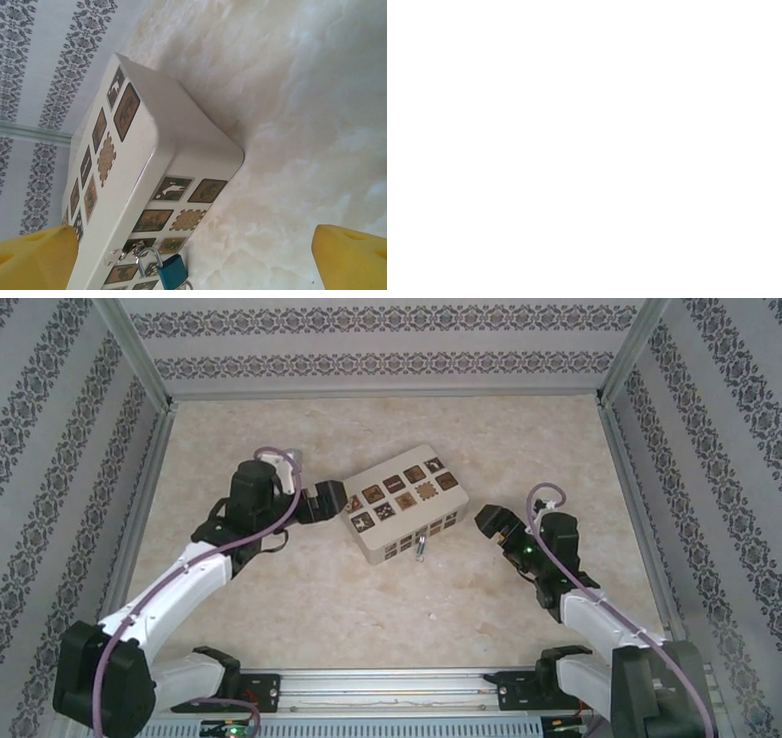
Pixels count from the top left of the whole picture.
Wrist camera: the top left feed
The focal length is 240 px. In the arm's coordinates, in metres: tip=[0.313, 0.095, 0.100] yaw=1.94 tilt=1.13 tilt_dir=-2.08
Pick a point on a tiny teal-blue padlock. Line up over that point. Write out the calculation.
Tiny teal-blue padlock: at (173, 269)
Spot straight below the gripper: (312, 232)
Gap right in the picture ≈ -0.125 m
Gap up in the picture ≈ -0.035 m
Picture right, in the arm's axes = (cos(yaw), sin(yaw)) = (cos(1.94), sin(1.94)) = (-0.361, 0.933)
Picture up, in the arm's axes = (-sin(yaw), cos(yaw)) = (-0.933, -0.361)
Move = gap right × picture right + gap up × picture up = -0.125 × (-0.361, 0.933) + (-0.035) × (-0.933, -0.361) = (0.078, -0.104) m
New position = tip + move = (0.313, 0.095) + (0.078, -0.104) = (0.391, -0.009) m
Length of the move = √(0.078² + (-0.104)²) = 0.130 m
Lined up before moving (within 0.02 m)? 0.130 ≥ 0.02, so no
